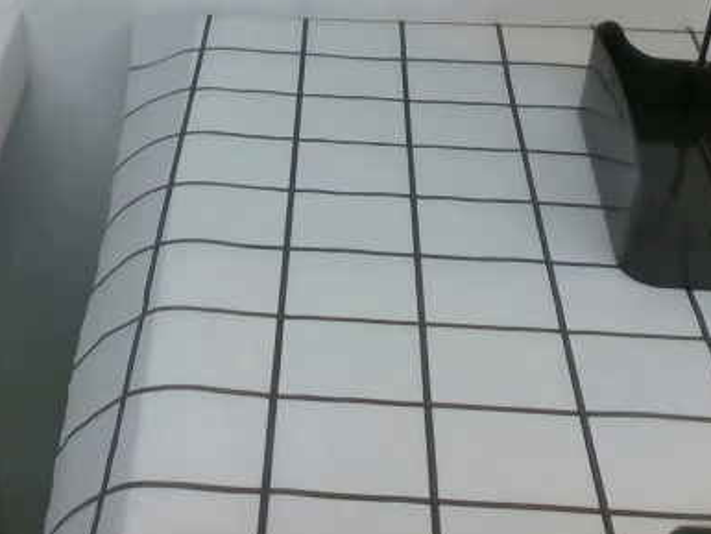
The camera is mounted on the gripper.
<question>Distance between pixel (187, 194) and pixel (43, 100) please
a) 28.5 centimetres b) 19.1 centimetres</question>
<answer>b) 19.1 centimetres</answer>
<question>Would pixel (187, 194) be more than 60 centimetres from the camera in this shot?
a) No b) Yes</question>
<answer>a) No</answer>
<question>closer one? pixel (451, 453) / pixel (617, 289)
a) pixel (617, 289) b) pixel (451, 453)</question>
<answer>b) pixel (451, 453)</answer>
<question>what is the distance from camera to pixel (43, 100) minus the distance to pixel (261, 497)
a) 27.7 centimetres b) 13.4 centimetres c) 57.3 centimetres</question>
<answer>a) 27.7 centimetres</answer>
